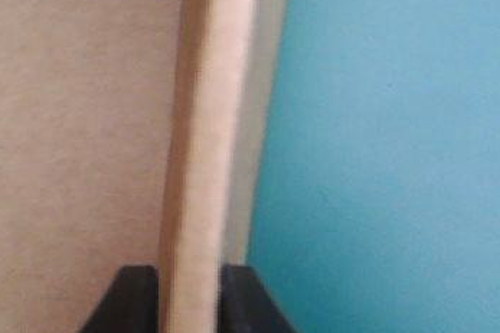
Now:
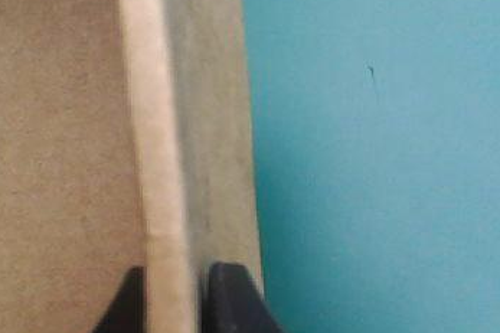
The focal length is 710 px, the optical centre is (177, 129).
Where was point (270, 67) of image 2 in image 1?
[433, 5]
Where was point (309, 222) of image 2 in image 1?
[426, 314]
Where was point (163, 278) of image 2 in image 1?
moved
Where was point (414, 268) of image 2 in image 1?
out of view
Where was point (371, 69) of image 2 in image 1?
out of view
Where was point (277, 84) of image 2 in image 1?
[437, 41]
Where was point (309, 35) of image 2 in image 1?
out of view
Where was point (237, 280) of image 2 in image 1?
on the gripper
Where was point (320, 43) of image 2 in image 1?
out of view
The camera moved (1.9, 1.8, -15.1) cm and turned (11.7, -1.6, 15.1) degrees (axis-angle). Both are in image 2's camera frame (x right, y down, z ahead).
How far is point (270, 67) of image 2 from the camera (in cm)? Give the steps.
Match in image 1: (433, 5)
Lens distortion: small
Without the rotation = (433, 5) rotated by (-11.7, 1.6, -15.1) degrees = (427, 85)
Shift in x = 427 − 270 = 157 px
Pixels from centre = 427 − 177 = 250 px
Depth = (focal length × move right − pixels from centre × move ahead) / shift = (710 × 1.9 − 250 × (-15.1)) / 157 = (1349 − (-3775)) / 157 = 5124 / 157 = 32.6 cm
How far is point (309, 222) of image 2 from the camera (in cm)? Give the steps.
Match in image 1: (426, 314)
Lens distortion: small
Without the rotation = (426, 314) rotated by (-11.7, 1.6, -15.1) degrees = (529, 398)
Shift in x = 529 − 309 = 220 px
Pixels from centre = 529 − 177 = 352 px
Depth = (focal length × move right − pixels from centre × move ahead) / shift = (710 × 1.9 − 352 × (-15.1)) / 220 = (1349 − (-5315.2)) / 220 = 6664.2 / 220 = 30.3 cm
